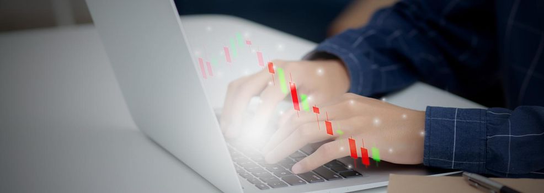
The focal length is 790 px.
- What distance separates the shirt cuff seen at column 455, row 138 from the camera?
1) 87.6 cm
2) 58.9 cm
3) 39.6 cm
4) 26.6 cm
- 1) 87.6 cm
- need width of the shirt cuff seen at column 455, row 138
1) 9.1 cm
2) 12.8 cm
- 1) 9.1 cm
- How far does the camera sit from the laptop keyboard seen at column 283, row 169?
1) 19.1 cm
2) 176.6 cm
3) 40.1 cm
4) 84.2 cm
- 4) 84.2 cm
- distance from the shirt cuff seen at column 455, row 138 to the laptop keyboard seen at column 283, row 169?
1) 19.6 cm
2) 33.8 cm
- 1) 19.6 cm
